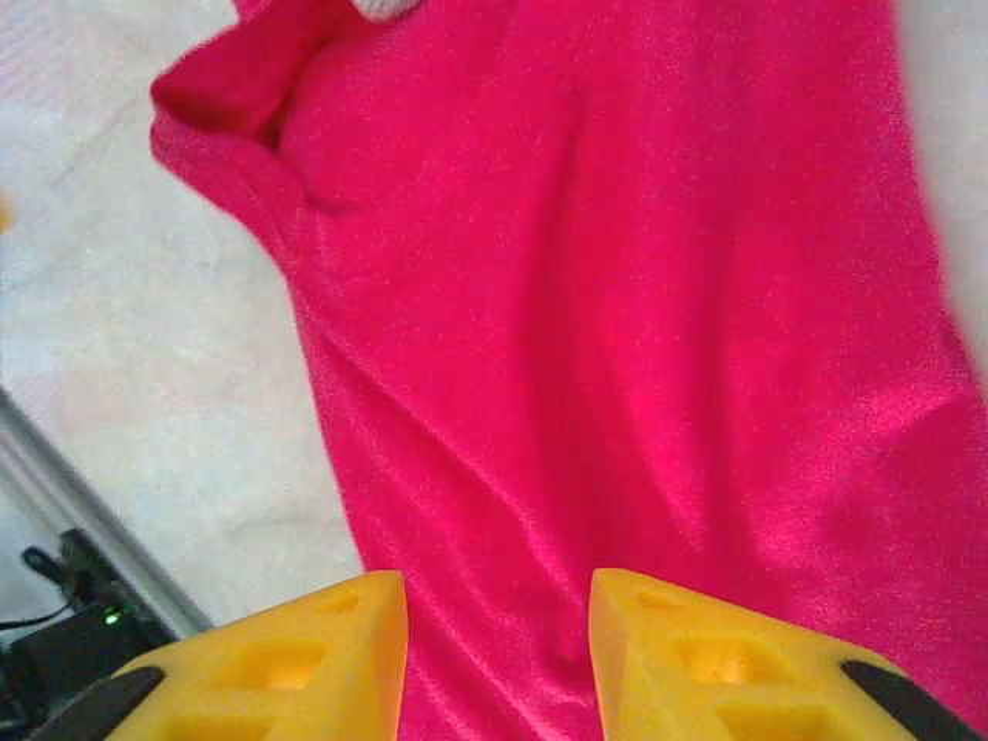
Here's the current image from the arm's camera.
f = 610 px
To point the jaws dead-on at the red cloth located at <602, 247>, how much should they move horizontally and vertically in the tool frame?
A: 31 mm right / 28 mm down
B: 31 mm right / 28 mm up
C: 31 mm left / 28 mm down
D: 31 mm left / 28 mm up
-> B
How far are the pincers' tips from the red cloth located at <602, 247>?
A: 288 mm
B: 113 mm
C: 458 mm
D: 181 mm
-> B
